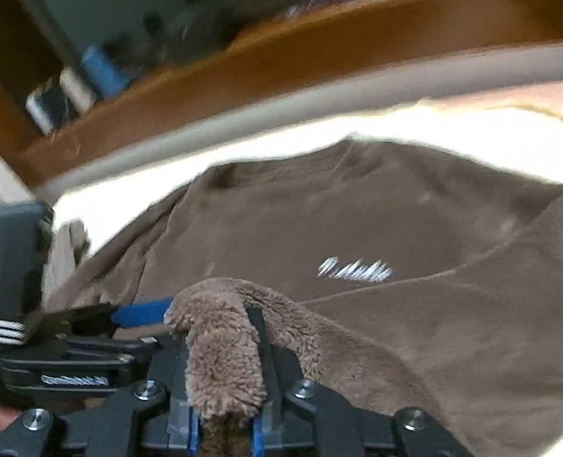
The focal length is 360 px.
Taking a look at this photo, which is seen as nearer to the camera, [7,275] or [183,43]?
[7,275]

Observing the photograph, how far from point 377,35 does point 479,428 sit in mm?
500

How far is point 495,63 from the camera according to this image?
0.45 meters

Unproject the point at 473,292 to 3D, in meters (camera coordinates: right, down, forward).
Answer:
(0.159, 0.051, 0.266)

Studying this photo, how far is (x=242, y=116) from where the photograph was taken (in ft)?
2.05

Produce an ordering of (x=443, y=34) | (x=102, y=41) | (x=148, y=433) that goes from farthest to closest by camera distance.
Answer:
(x=102, y=41) > (x=443, y=34) > (x=148, y=433)

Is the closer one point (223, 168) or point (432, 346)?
point (432, 346)

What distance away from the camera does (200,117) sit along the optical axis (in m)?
0.64

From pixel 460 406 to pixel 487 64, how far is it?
482 millimetres

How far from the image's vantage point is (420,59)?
48.4 cm

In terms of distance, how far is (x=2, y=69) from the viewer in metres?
0.75

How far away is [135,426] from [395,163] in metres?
0.40

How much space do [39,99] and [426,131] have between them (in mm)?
846

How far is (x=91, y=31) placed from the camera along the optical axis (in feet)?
2.09

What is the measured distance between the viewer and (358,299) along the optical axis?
0.29 m

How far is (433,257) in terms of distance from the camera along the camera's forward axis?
30.8cm

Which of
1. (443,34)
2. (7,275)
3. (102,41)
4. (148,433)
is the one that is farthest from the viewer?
(102,41)

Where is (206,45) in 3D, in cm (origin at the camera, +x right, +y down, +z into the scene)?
(-11.6, -30.7, 54.3)

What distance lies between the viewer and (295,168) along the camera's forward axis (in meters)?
0.48

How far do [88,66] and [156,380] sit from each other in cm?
75.9

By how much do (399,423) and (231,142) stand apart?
2.086ft

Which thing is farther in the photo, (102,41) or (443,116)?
(102,41)

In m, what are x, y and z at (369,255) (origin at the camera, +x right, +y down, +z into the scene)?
(0.084, 0.025, 0.336)
